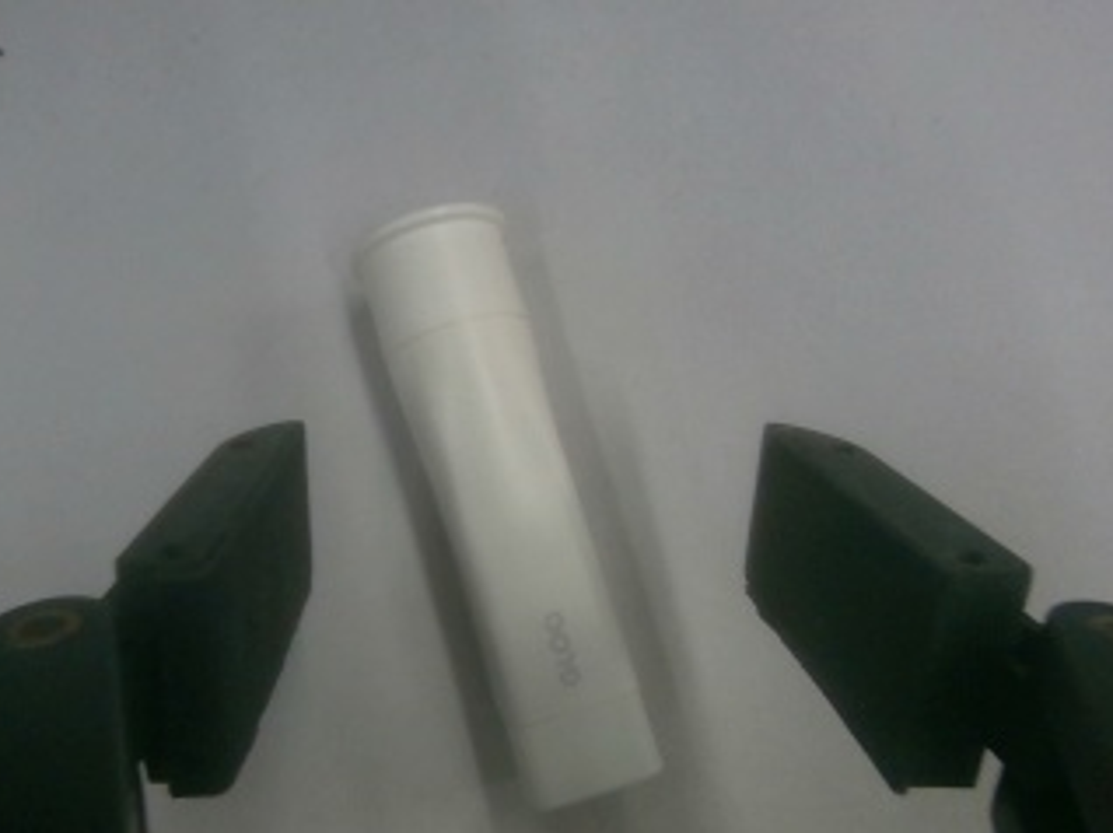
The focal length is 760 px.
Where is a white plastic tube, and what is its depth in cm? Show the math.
Pixel: (432, 260)
Edges: (420, 215), (591, 792)
Span in the image = √((591 − 420)² + (792 − 215)²) = 602 px
Actual span ≈ 8.6 cm
Depth = focal length × actual span / span in the image = 760 × 8.6 / 602 = 10.9 cm
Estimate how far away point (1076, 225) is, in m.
0.148
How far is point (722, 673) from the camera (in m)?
0.129
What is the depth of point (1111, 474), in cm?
13.8
